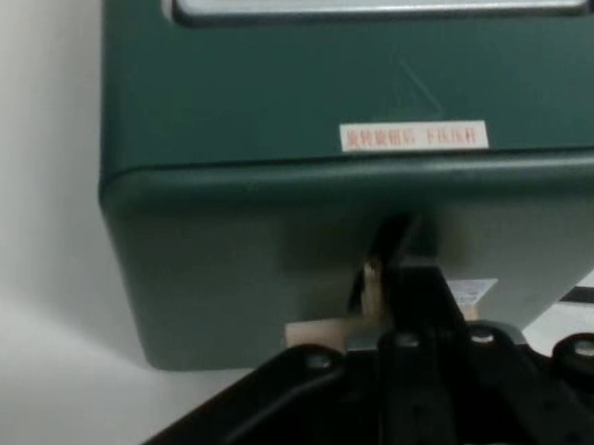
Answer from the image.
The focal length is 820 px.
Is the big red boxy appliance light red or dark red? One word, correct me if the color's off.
Green
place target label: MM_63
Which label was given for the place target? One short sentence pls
The place target label is MM_63.
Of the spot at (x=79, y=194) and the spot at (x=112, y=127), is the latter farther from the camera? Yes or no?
no
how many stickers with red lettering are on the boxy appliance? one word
One
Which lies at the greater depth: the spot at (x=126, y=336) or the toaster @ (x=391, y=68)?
spot at (x=126, y=336)
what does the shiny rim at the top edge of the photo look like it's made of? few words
Silver-colored metal
